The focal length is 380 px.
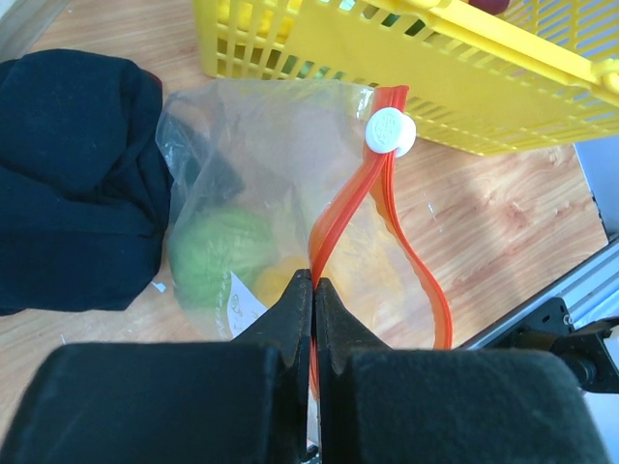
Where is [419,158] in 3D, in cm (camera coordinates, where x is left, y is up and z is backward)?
(-13.2, 9.8, -48.0)

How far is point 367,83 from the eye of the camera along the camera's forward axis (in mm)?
326

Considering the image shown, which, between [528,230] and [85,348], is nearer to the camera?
[85,348]

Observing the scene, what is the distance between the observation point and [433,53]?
0.849ft

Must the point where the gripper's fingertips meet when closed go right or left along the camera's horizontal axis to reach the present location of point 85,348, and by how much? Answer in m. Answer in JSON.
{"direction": "left", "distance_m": 0.020}

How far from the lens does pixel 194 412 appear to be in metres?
0.03

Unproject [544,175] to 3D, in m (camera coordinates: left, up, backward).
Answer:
(-0.339, 0.089, -0.554)

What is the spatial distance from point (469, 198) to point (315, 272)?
1.399 feet

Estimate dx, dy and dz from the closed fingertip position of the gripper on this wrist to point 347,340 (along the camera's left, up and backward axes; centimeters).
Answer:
(-0.8, -0.4, 6.7)

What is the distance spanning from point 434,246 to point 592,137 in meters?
0.20

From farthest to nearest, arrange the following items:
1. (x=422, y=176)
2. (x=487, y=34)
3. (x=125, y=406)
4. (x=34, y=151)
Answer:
1. (x=422, y=176)
2. (x=34, y=151)
3. (x=487, y=34)
4. (x=125, y=406)

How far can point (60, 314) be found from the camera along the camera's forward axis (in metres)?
0.34

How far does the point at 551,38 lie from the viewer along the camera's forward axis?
0.45m

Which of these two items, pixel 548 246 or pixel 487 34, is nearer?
pixel 487 34

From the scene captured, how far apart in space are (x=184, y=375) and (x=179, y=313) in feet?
1.20

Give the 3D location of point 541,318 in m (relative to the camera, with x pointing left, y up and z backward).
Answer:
(-0.318, -0.117, -0.526)

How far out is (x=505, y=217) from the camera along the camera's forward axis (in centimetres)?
52.3

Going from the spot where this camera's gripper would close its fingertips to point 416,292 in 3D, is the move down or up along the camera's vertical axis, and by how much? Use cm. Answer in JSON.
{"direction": "down", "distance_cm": 5.2}

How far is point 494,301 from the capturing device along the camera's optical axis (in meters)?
0.51

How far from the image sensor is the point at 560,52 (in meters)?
0.24

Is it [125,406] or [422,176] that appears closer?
[125,406]

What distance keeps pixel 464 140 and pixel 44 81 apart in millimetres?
411

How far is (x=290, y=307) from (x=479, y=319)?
46.1 cm

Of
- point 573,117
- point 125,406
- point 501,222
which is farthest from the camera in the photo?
point 501,222

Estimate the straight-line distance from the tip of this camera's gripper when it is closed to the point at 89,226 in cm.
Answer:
19.6

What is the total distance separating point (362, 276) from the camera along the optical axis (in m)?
0.44

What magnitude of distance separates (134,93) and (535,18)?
486mm
